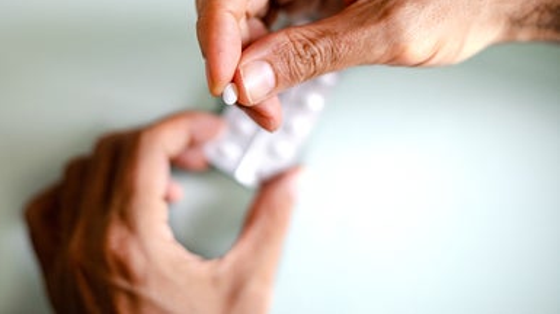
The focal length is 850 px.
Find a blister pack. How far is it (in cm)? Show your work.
Location: (265, 146)
Edge pixels: (221, 170), (336, 80)
Span in pixels = √((336 - 221)² + (170 - 80)²) = 146 px
Actual span ≈ 6.5 cm
Depth = focal length × actual span / span in pixels = 850 × 6.5 / 146 = 37.8 cm
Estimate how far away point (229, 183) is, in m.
0.38
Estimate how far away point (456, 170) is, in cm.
36.7
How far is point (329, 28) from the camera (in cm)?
31.4
